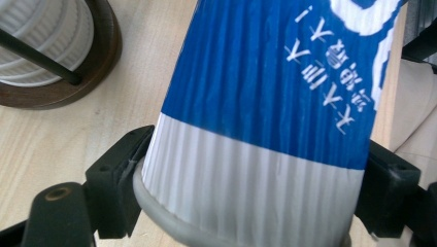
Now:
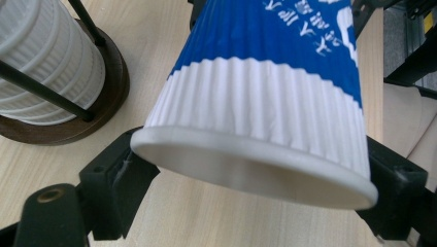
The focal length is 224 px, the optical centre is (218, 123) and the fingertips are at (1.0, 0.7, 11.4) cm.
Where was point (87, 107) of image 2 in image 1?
[73, 68]
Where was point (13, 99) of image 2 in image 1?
out of view
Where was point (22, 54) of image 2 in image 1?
out of view
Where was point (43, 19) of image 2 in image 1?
out of view
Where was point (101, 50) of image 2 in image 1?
[88, 2]
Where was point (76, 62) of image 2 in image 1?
[57, 12]
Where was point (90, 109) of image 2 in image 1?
[77, 71]
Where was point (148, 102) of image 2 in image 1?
[144, 66]
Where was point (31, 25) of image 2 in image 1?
out of view
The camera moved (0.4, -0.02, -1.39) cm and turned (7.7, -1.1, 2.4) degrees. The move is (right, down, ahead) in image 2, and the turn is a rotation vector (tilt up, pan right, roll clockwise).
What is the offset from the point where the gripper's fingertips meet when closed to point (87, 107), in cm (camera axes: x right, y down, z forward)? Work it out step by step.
Match in image 1: (73, 68)
Lens distortion: small
Corrected for the turn = (73, 68) rotated by (-7.7, 1.1, -2.4) degrees = (81, 105)
Parallax in x = 81 - 87 = -6 px, too small to triangulate
Depth ≈ 16.5 cm
Right of the camera ≈ -9.8 cm
Down from the camera ≈ -1.2 cm
Offset = (right, down, depth) - fingertips = (-9.8, -1.2, 16.5) - (1.0, 0.7, 11.4) = (-10.8, -1.9, 5.1) cm
If I closed now, would that point be between the fingertips? no
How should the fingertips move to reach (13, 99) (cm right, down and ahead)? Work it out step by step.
Match in image 1: out of view, so can't triangulate
Depth ≈ 12.0 cm
Right of the camera = (x - centre x) · depth / focal length = (13 - 218) · 12.0 / 224 = -11.0 cm
Down from the camera = (y - centre y) · depth / focal length = (99 - 123) · 12.0 / 224 = -1.3 cm
Offset = (right, down, depth) - fingertips = (-11.0, -1.3, 12.0) - (1.0, 0.7, 11.4) = (-12.0, -2.0, 0.6) cm
If I closed now, would that point be between the fingertips? no
